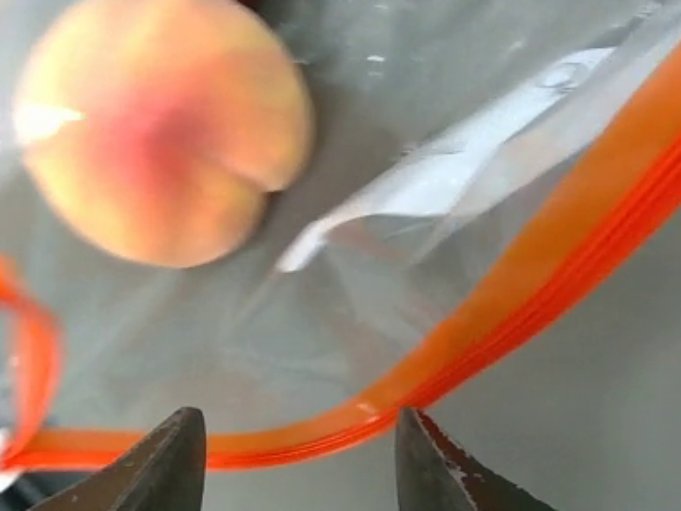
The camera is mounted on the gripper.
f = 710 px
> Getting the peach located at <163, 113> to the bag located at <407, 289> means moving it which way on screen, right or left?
right
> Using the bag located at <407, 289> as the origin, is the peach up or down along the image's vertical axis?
up
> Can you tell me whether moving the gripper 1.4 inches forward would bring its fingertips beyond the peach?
no
